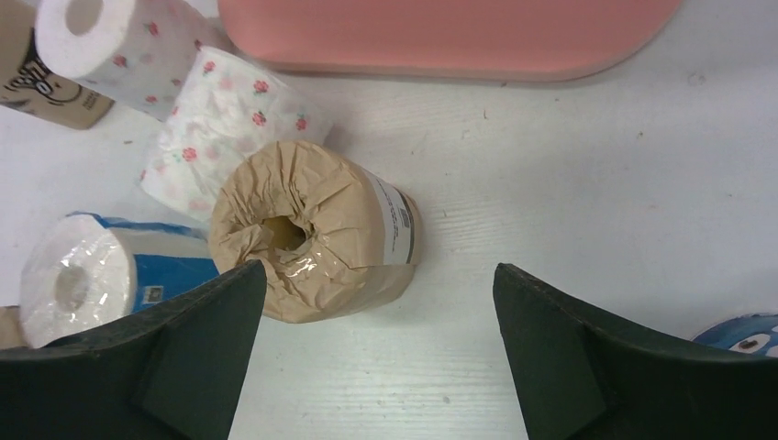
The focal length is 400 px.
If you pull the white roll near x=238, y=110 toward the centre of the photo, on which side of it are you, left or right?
Right
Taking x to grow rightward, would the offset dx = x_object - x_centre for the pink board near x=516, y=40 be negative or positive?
Positive
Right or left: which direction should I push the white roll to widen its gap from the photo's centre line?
Left
